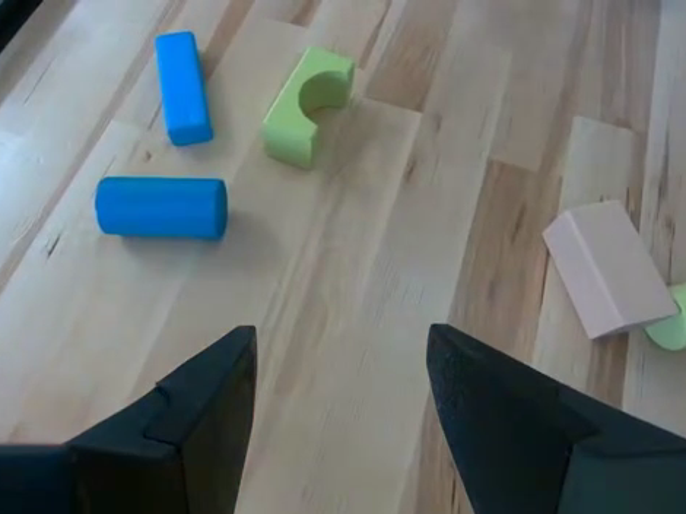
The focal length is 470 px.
Prompt: Would the blue bar be cut away before the middle if you cropped the photo bit by bit from its right side?
Response: no

Prompt: If the centre marker had to be moved to sit on the blue bar, should the marker go right or left?
Response: left

Prompt: Which of the light green arch or the tan block at 609,270 has the larger y coordinate if y increases upward in the image?
Response: the light green arch

Prompt: Looking from the camera, where would a wedge on the blue cylinder at 164,208 stop it from drifting sideways into the tan block at 609,270, left or right?
Response: right

Prompt: Would someone who claims the tan block at 609,270 lies left of the image centre be mistaken?
Response: yes

